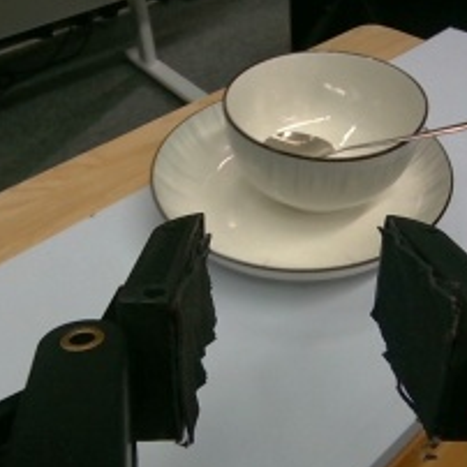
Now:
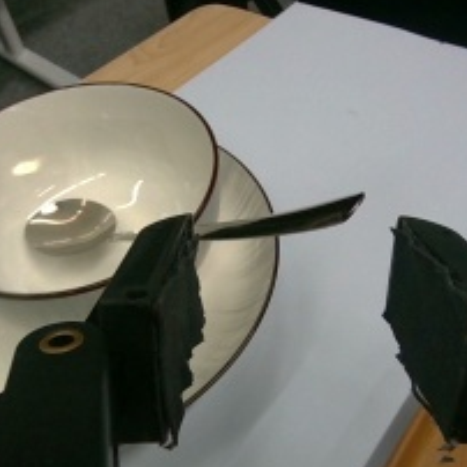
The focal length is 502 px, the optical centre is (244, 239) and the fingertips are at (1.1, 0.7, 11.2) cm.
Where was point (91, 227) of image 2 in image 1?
[316, 152]
